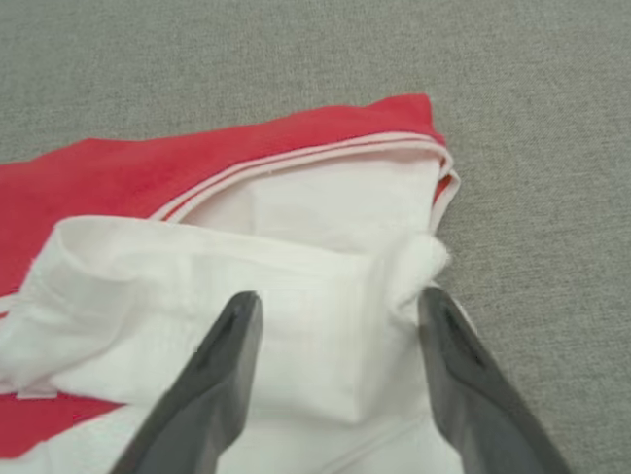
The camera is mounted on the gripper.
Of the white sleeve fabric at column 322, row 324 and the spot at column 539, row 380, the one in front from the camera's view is the white sleeve fabric at column 322, row 324.
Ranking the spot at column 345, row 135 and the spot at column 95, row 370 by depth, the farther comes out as the spot at column 345, row 135.
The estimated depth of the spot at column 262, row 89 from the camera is 21 cm.
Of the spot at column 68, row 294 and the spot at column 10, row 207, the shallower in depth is the spot at column 68, row 294.
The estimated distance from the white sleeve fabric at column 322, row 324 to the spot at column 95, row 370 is 7 cm.
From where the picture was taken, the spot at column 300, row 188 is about 15 cm away.
